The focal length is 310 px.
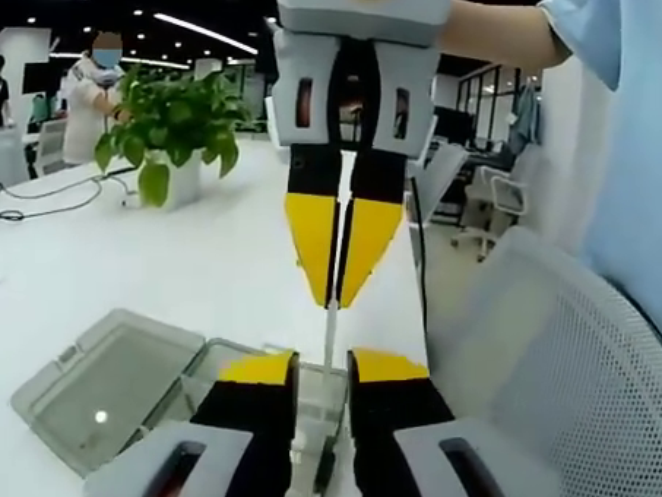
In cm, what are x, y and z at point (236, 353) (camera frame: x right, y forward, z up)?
(-7.6, 23.3, -8.6)

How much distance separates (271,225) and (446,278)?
173.8cm

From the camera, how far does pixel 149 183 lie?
0.52m

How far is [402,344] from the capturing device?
32.8 centimetres

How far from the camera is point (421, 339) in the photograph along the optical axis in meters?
0.34

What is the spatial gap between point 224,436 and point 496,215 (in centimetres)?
287.6

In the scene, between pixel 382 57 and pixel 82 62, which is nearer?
pixel 382 57

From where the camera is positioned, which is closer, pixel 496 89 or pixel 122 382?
pixel 122 382

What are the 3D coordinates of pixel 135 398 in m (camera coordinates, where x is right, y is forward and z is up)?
(-0.146, 0.180, -0.119)

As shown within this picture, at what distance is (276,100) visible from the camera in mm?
127

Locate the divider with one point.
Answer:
[328,336]

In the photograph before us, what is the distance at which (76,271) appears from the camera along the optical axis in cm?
33.6

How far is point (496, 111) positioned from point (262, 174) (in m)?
4.73

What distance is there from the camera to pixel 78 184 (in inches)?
26.17

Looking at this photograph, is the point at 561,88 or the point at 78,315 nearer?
the point at 78,315

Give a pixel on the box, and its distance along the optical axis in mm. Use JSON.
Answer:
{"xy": [205, 367], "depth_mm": 220}

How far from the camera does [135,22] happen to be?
3255 millimetres

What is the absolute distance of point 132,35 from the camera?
11.833 ft

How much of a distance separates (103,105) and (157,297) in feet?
4.60

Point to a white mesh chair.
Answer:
[576, 364]
